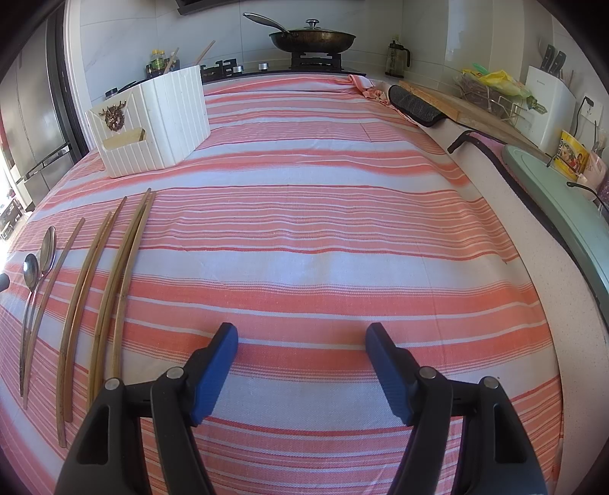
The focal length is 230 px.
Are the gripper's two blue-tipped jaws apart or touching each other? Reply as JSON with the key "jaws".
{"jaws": "apart"}

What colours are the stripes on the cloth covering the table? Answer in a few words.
Red-pink and white

What's the depth of the spot at [324, 236] in this frame? A rough figure will do. Tell me briefly.
Somewhere near 0.16 m.

How far off is the spot at [324, 236] from the white ribbed holder at [152, 122]? A rough figure will do. Tell me briefly.
Looks like 0.24 m.

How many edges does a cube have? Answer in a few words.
Twelve edges

Please determine whether pixel [461, 310] is closer to the camera than the white ribbed holder at [152, 122].
Yes

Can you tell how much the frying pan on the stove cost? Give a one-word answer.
No

